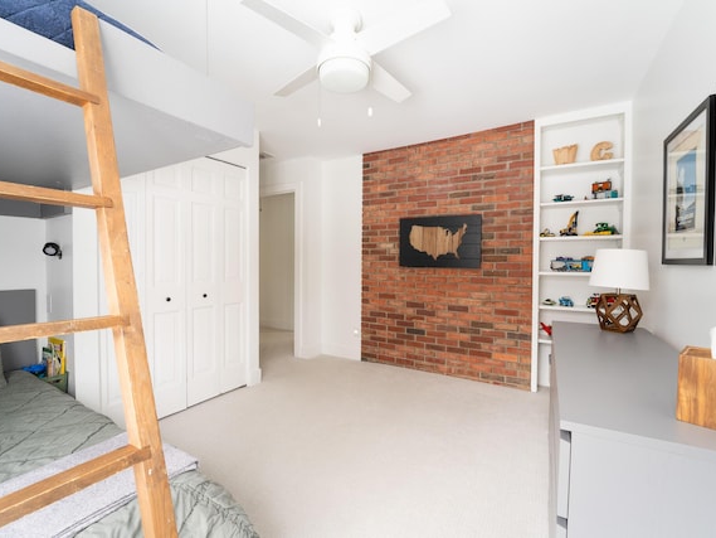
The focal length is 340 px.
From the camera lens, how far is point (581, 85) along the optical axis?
2.58 metres

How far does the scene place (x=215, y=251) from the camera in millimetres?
3045

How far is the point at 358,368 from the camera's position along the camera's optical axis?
156 inches

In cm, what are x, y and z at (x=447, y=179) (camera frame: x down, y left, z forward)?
(-96, -95, 370)

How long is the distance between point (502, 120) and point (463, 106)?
56 centimetres

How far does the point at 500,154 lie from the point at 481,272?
1.18 m

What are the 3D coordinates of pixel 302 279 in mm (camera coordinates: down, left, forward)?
(130, 725, 4406)

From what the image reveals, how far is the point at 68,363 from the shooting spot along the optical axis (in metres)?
2.22

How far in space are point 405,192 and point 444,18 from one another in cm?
255

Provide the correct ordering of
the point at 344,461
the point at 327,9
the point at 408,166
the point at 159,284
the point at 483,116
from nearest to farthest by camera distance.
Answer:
the point at 327,9, the point at 344,461, the point at 159,284, the point at 483,116, the point at 408,166

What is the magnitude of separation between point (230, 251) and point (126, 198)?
0.97 m

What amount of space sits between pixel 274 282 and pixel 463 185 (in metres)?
4.04

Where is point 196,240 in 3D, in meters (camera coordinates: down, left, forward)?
(-0.25, 1.39, 2.89)

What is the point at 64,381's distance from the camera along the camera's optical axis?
2211 mm

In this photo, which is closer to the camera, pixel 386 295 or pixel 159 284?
pixel 159 284

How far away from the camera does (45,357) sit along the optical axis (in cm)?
234

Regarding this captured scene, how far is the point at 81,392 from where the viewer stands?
2204 millimetres

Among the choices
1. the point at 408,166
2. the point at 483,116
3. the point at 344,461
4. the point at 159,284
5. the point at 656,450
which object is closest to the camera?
the point at 656,450

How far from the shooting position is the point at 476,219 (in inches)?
139

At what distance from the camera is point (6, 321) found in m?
2.21

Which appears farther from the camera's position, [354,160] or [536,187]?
[354,160]

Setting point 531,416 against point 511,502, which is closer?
point 511,502

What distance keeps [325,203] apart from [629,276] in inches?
133
